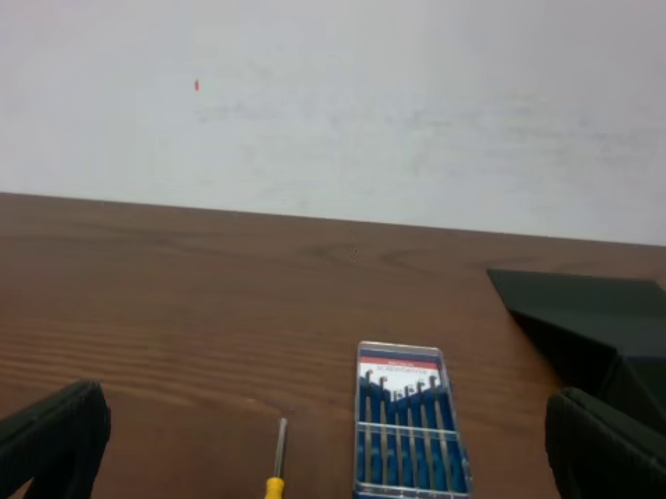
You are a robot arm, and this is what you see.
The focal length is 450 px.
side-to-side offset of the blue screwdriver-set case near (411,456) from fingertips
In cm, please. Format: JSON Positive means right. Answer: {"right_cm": 5.2}
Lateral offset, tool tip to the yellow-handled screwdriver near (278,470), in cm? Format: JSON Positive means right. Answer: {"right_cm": -3.2}
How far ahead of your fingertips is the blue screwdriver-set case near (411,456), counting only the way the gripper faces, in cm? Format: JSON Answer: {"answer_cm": 12.5}
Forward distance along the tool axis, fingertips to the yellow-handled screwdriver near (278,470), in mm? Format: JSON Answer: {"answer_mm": 121}
